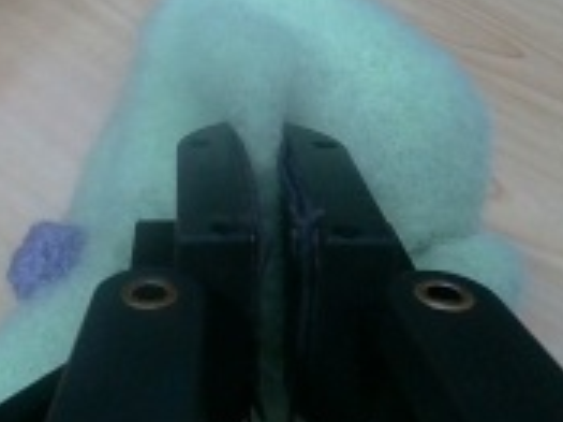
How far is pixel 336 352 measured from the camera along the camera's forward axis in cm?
7.6

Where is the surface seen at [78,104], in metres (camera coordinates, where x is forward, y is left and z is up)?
(0.253, 0.076, 0.040)

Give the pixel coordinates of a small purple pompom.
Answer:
[46, 256]

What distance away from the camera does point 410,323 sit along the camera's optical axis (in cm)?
6.5

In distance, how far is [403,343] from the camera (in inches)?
2.56

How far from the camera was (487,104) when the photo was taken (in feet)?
0.890

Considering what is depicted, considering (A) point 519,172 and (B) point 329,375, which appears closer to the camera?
(B) point 329,375

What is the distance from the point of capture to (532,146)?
0.864 feet

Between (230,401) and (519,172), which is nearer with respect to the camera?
(230,401)

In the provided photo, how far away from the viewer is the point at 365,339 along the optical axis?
0.076m

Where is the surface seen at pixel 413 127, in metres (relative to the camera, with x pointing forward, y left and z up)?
(0.097, -0.017, 0.011)

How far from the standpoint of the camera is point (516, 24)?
0.293 m

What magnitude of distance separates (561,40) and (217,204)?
0.254 m

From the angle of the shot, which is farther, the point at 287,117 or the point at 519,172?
the point at 519,172

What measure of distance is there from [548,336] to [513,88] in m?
0.097

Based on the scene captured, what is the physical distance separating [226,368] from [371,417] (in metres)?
0.016

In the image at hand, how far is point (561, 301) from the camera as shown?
0.235m

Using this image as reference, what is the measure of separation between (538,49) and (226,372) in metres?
0.251
